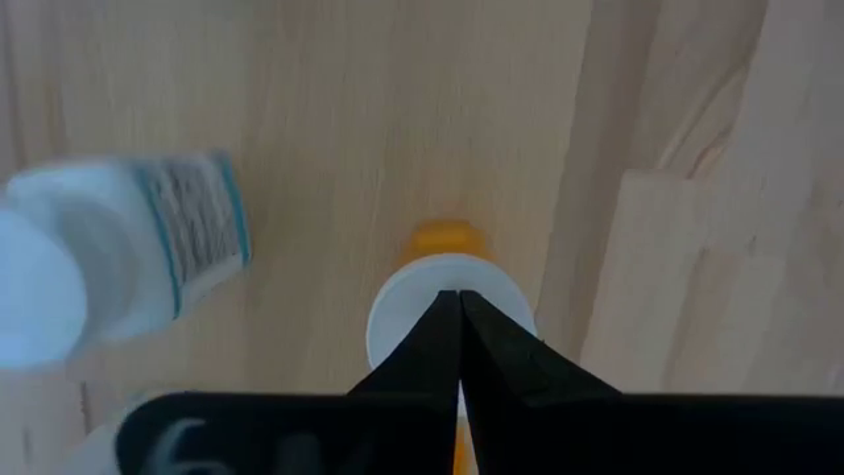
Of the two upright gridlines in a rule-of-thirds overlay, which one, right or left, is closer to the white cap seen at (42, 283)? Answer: left
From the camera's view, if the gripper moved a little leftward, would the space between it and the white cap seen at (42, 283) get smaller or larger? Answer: smaller
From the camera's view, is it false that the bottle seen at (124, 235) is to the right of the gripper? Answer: yes
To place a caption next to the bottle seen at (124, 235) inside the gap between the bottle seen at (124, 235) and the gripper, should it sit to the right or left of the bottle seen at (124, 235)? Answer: right
